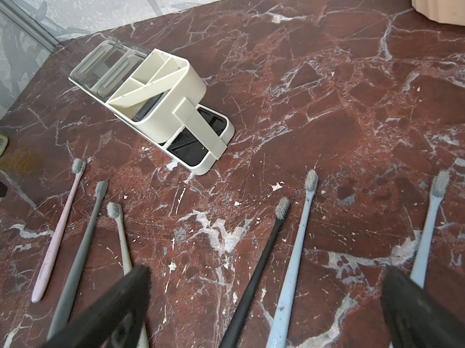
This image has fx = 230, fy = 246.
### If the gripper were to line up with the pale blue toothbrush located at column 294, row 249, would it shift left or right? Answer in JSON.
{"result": "right"}

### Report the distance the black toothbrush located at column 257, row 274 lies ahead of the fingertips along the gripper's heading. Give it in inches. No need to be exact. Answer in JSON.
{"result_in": 3}

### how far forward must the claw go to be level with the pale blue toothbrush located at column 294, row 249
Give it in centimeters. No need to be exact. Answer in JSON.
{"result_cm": 10}

